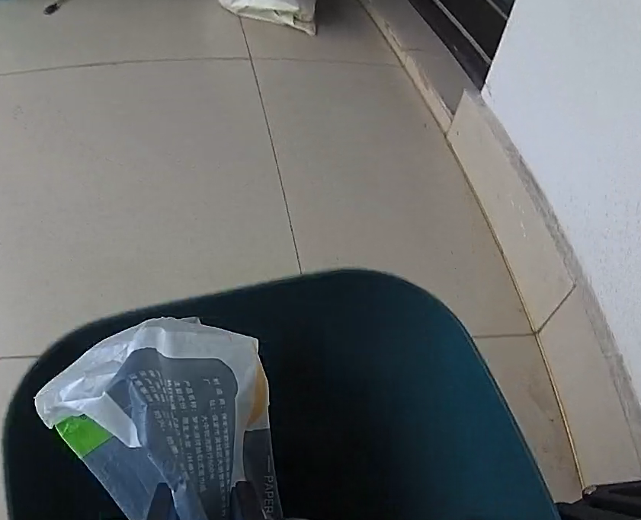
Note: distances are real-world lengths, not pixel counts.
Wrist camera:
dist point 166,333 to point 488,201? Roughly is fine. Write numbers in words.
seventy centimetres
Tell me how far into the scene point 192,109 sits, measured from the camera. Roughly is fine. Write numbers in words.
eighty-two centimetres
Which is the far one, point 166,333 or point 488,201?
point 488,201
Find the distance between point 574,97 and the camera. Roughly is fine. Write numbers in words.
fifty-nine centimetres
distance from point 80,269 to point 20,416? Roughly is fine. Write numbers in words.
forty-two centimetres
Find the distance between point 356,89 and the camera. Roughly is fine. Write numbers in words.
ninety-three centimetres
How far is point 80,269 from where the picture was taken? Roughly is fine. Write numbers in words.
fifty-nine centimetres
Distance, point 356,89 to point 574,97? Roughly is fine. Write numbers in words.
forty-two centimetres
